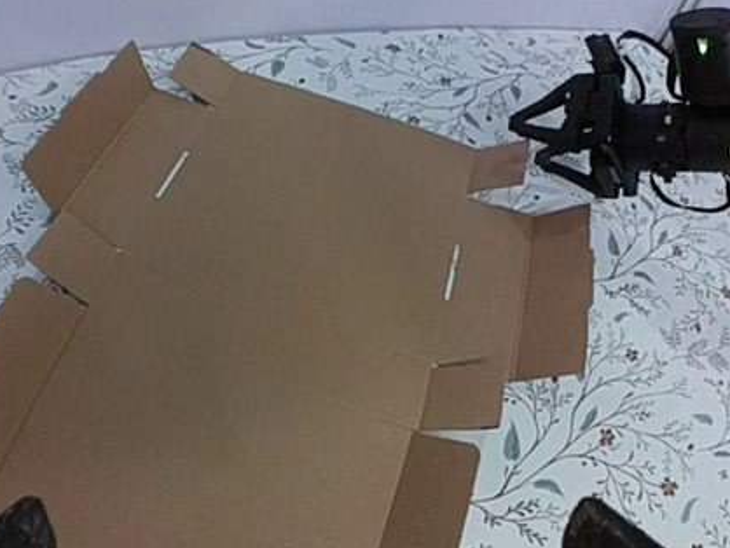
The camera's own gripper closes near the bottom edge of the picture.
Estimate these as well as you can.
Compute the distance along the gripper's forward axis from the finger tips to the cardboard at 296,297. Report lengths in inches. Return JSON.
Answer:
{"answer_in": 13.0}
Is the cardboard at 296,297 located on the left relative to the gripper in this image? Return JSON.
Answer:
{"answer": true}
